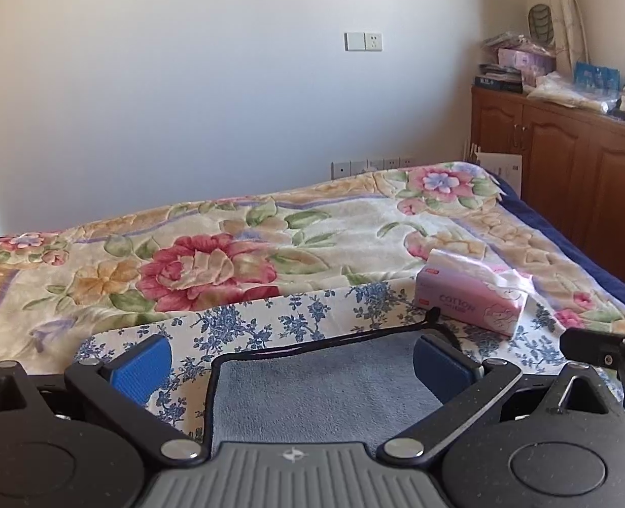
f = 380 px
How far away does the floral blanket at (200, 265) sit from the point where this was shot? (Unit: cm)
It's 71.3 cm away.
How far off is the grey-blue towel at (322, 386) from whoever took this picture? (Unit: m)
Around 0.404 m.
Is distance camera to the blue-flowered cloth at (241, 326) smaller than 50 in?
Yes
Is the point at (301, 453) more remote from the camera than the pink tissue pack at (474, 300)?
No
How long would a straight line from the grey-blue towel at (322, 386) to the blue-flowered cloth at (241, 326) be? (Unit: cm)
16.9 cm
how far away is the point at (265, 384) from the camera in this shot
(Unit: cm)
Close to 40.8 cm.
